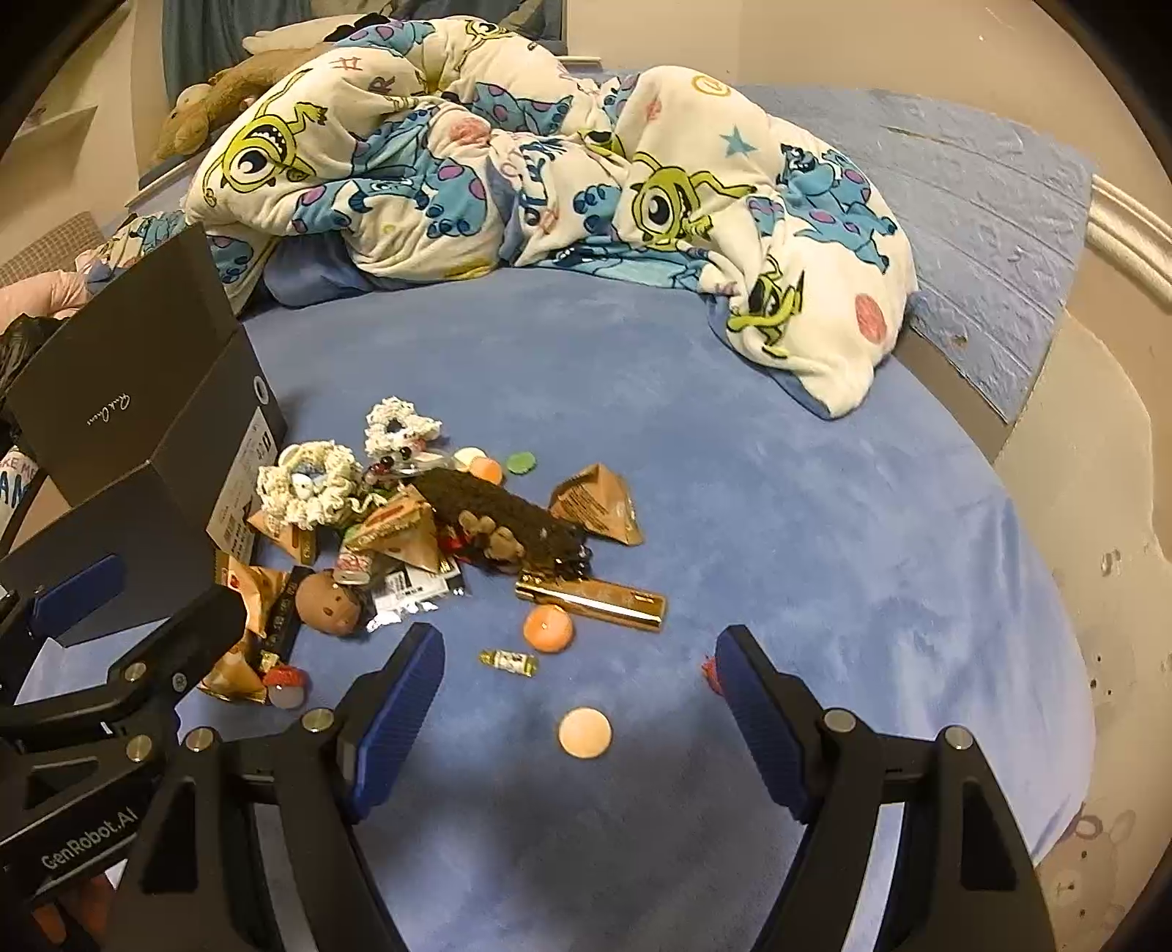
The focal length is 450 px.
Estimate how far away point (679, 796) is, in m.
0.172
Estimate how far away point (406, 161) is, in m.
0.526
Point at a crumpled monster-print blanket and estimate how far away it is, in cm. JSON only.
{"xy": [557, 176], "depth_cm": 56.2}
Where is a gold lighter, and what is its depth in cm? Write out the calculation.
Pixel: (593, 603)
Endpoints: (517, 581), (665, 615)
Size in the image = sqrt((665 - 517)**2 + (615 - 581)**2) = 152 px
Physical size ~ 8.2 cm
Distance = focal length * physical size / size in the image = 450 * 8.2 / 152 = 24.3 cm
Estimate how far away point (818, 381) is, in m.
0.344
